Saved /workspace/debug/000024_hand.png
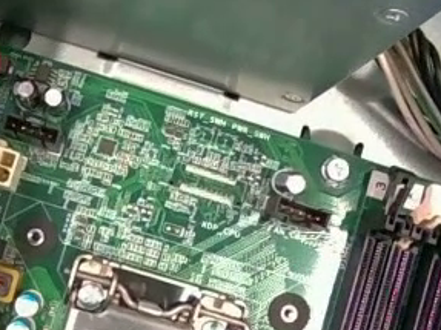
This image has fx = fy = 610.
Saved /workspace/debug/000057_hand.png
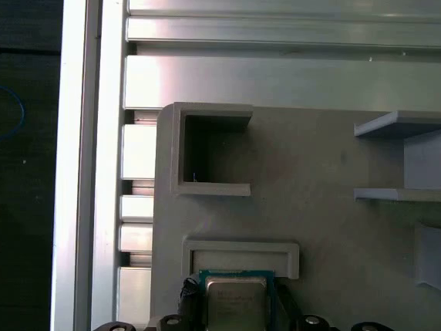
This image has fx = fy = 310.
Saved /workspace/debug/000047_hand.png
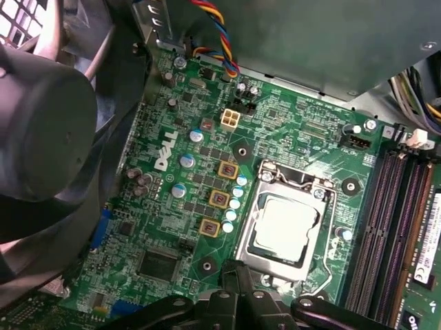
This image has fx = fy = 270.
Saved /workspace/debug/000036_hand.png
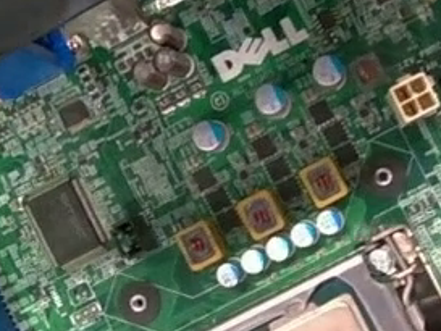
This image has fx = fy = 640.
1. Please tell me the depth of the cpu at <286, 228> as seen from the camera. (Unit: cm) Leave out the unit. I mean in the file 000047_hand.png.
17.0
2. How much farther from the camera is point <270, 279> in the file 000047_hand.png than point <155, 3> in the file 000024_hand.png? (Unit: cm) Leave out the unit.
3.0
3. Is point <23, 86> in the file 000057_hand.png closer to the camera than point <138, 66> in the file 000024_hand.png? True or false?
False.
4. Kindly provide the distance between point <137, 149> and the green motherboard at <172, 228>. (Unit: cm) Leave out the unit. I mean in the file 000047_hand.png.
5.5
